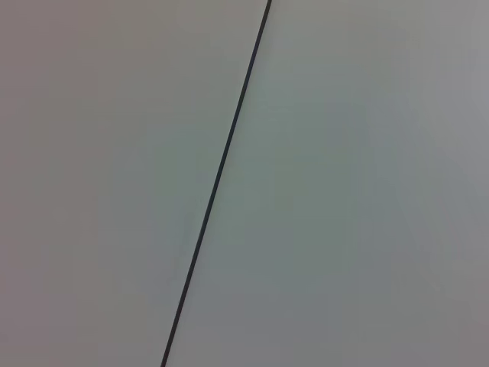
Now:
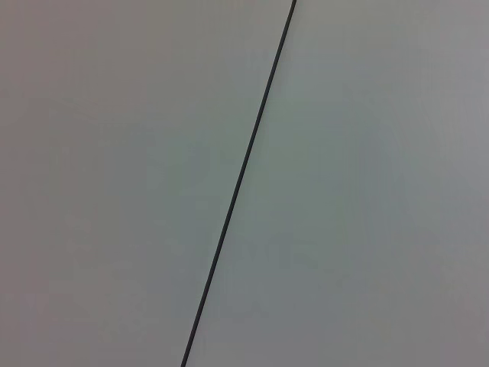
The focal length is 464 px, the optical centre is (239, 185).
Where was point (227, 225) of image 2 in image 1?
[206, 223]
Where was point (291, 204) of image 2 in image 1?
[271, 200]
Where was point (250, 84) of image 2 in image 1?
[228, 79]
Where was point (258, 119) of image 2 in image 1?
[237, 114]
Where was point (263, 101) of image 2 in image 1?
[242, 95]
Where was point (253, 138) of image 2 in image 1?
[232, 134]
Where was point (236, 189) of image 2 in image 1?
[215, 186]
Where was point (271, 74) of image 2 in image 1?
[249, 68]
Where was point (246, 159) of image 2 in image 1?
[225, 155]
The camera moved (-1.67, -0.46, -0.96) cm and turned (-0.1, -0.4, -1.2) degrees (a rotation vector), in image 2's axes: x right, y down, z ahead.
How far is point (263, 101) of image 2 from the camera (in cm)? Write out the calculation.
Same point in image 1: (242, 95)
Lens distortion: small
With the camera's turn undone = (242, 95) rotated by (0.1, 0.4, 1.2) degrees = (247, 94)
Disparity in x = 247 - 263 = -16 px
Pixels from centre = 247 - 239 = 8 px
Depth = (focal length × move right - pixels from centre × move ahead) / disparity = (464 × (-1.67) - 8 × (-0.96)) / (-16) = (-774.88 - (-7.68)) / (-16) = -767.2 / (-16) = 48.0 cm
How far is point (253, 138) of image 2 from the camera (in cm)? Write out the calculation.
Same point in image 1: (232, 134)
Lens distortion: small
With the camera's turn undone = (232, 134) rotated by (0.1, 0.4, 1.2) degrees = (236, 133)
Disparity in x = 236 - 253 = -17 px
Pixels from centre = 236 - 239 = -3 px
Depth = (focal length × move right - pixels from centre × move ahead) / disparity = (464 × (-1.67) - (-3) × (-0.96)) / (-17) = (-774.88 - 2.88) / (-17) = -777.76 / (-17) = 45.8 cm
